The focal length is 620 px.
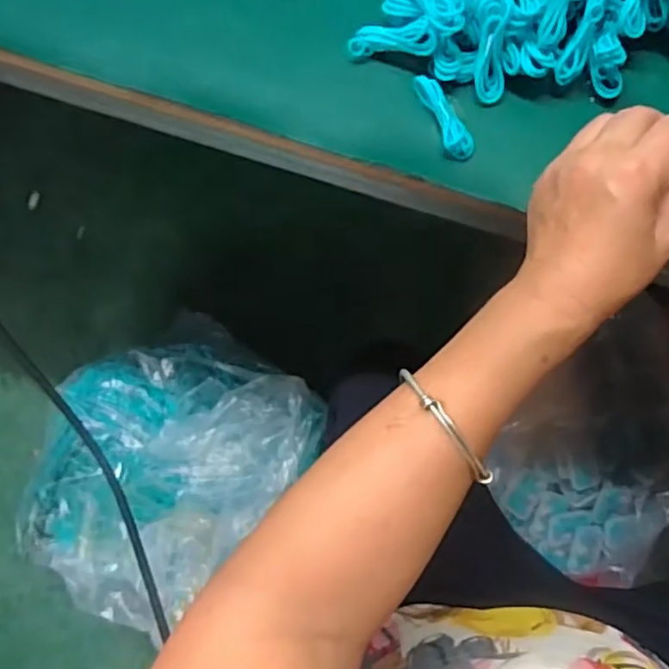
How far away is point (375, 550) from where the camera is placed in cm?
26.6

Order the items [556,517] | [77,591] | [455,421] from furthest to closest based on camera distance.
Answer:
[77,591]
[556,517]
[455,421]

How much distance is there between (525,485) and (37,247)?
93.4 centimetres

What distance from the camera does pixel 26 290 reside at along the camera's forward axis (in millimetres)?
1185

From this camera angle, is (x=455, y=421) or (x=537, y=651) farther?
(x=537, y=651)

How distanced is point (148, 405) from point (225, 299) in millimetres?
316

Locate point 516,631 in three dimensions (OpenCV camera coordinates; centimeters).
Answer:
(11.8, 18.9, 37.0)

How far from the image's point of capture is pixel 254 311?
1.216m

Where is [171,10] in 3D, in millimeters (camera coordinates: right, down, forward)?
(-84, -181, 387)

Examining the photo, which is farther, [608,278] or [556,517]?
[556,517]

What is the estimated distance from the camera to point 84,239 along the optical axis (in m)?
1.194

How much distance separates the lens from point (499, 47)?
33.9cm

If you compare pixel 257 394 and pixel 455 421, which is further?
pixel 257 394

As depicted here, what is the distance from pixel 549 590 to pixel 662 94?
358 millimetres

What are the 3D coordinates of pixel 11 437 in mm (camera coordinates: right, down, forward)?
(-511, 177, 1142)

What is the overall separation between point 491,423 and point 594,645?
0.603 feet

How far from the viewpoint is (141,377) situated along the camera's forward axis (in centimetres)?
92.6

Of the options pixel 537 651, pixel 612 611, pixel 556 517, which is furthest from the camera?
pixel 556 517

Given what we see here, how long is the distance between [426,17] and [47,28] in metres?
0.212

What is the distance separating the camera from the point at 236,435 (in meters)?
0.856

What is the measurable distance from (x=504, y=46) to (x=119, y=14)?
217 millimetres

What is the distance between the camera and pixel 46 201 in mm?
1211

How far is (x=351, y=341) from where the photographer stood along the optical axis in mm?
1288
